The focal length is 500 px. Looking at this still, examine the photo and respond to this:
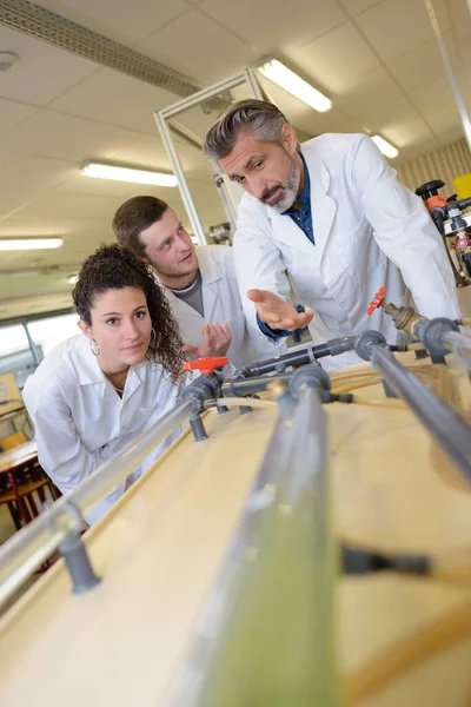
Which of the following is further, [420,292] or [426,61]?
[426,61]

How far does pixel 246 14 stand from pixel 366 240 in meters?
2.09

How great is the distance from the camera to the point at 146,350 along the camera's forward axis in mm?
1407

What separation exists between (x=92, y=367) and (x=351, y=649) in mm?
1210

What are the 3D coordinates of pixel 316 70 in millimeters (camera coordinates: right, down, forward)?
(650, -2281, 4039)

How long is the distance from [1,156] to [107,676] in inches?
151

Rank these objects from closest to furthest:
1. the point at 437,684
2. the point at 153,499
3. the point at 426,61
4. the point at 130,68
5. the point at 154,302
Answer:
the point at 437,684 < the point at 153,499 < the point at 154,302 < the point at 130,68 < the point at 426,61

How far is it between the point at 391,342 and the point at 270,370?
628mm

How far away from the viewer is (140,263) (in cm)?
146

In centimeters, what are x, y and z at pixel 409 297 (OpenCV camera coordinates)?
(60, -19, 172)

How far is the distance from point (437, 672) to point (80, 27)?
2980 millimetres

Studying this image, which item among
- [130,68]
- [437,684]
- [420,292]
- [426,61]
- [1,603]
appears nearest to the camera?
[437,684]

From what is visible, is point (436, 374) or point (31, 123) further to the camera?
point (31, 123)

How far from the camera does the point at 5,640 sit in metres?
0.47

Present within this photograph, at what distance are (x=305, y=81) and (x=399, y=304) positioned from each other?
10.6 feet

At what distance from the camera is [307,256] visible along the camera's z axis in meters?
1.61

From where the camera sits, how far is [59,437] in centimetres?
141

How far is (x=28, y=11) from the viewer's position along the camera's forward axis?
2234 mm

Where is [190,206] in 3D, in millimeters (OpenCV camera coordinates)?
(-283, -917, 3135)

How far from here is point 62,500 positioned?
55 cm

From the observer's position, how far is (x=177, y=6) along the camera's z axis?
2600 mm

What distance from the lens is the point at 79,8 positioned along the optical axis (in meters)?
2.37

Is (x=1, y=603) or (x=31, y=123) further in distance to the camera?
(x=31, y=123)
